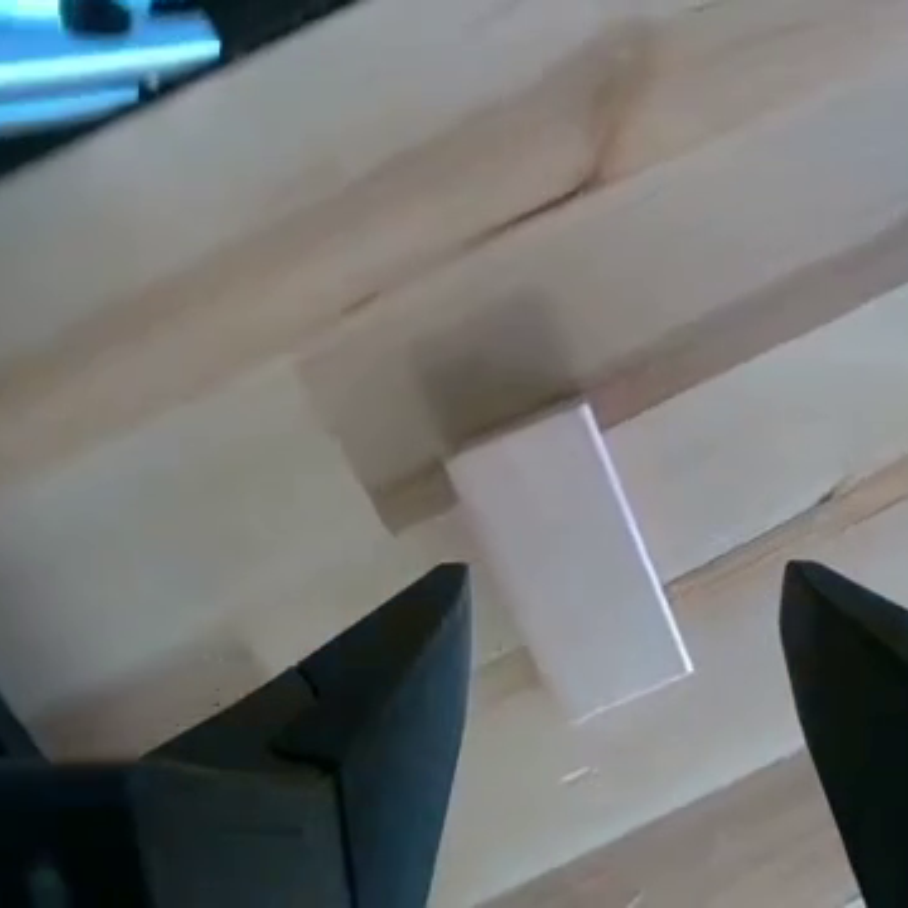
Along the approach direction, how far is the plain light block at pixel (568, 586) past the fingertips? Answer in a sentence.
Depth-wise, along the approach, the plain light block at pixel (568, 586) lies in front of the fingers by 5 centimeters.
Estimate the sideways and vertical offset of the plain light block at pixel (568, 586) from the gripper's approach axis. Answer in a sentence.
Aligning the claw with the plain light block at pixel (568, 586) in the tool frame takes 1 centimeter left and 3 centimeters down.
